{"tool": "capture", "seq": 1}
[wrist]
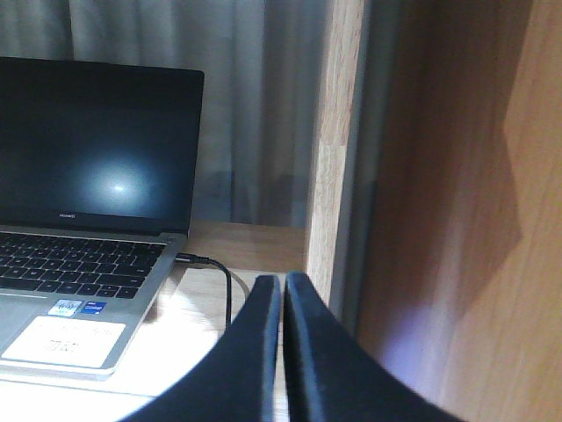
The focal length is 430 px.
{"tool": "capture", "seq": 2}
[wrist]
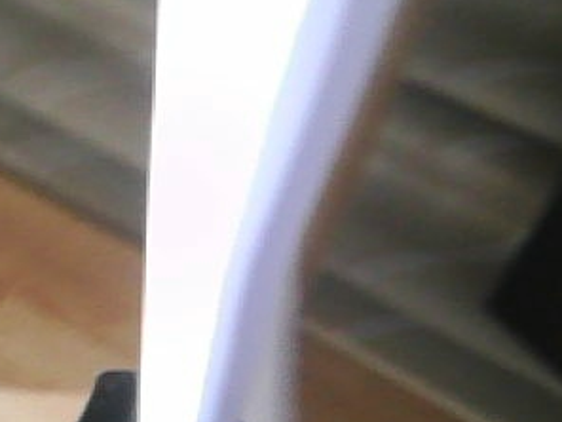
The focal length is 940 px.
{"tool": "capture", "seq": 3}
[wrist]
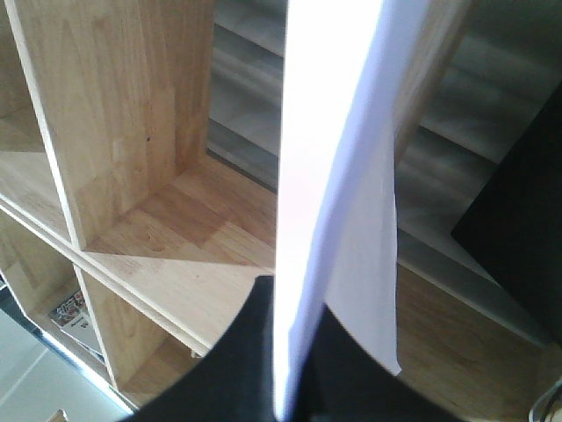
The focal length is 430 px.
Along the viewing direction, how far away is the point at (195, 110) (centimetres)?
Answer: 70
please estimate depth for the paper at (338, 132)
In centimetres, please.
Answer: 7
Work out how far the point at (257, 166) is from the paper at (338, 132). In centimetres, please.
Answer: 77
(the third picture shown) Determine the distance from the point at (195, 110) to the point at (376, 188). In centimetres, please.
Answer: 58
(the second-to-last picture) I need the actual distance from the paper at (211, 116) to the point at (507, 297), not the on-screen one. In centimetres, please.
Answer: 64
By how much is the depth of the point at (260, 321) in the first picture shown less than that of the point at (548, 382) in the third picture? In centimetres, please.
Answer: 51
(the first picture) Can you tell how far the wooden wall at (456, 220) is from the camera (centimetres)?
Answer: 42
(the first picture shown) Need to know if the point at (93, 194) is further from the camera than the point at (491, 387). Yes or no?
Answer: Yes
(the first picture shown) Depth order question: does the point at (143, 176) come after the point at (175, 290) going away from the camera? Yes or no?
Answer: Yes
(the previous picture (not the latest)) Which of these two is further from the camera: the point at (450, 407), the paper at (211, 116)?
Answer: point at (450, 407)
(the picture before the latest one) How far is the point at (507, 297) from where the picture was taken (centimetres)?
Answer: 68
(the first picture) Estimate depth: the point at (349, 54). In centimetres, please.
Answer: 26
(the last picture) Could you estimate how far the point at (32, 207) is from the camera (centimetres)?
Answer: 67
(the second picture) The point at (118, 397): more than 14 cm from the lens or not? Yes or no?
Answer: No
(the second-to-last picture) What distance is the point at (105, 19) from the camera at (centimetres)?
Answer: 74
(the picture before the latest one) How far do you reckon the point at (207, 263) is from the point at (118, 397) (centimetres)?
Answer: 4
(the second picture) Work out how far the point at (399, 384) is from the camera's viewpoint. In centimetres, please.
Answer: 75
